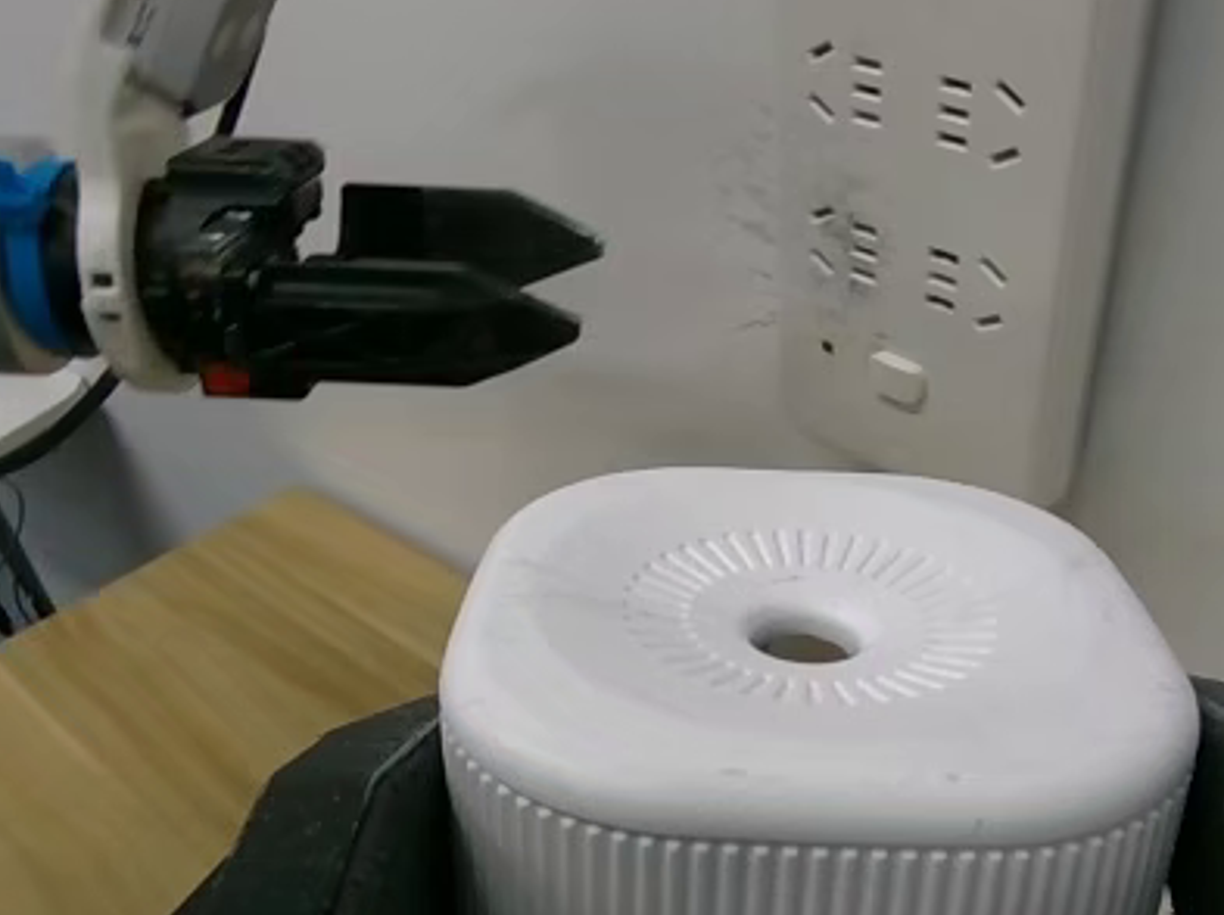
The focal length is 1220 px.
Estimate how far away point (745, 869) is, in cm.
7.5
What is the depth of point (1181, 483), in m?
0.317
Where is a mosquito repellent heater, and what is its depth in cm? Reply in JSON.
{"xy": [808, 820], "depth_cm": 7.4}
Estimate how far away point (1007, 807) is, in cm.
7.5
